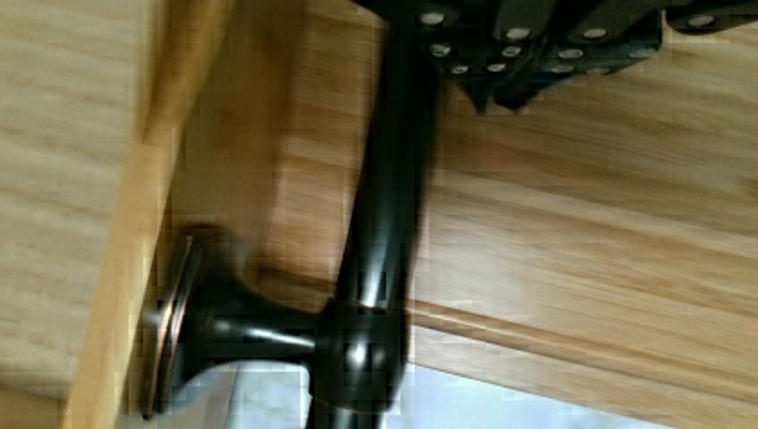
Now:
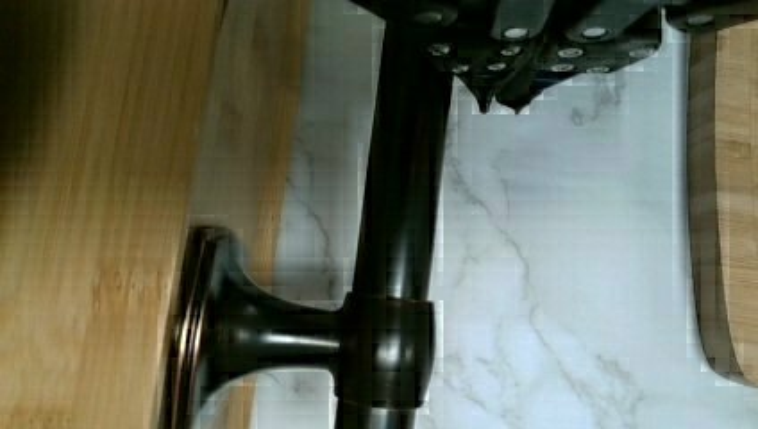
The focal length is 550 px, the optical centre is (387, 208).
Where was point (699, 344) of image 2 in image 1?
hidden
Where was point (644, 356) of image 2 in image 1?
hidden
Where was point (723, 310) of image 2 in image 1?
hidden
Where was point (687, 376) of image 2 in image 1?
hidden
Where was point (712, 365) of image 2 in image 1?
hidden
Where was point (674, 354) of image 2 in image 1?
hidden
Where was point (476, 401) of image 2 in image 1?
out of view
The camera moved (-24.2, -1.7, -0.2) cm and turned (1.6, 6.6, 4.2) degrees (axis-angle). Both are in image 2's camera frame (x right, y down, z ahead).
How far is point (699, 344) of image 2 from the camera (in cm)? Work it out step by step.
In image 1: hidden, so can't triangulate
Depth ≈ 23.5 cm
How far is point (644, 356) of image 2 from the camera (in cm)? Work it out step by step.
In image 1: hidden, so can't triangulate
Depth ≈ 23.3 cm
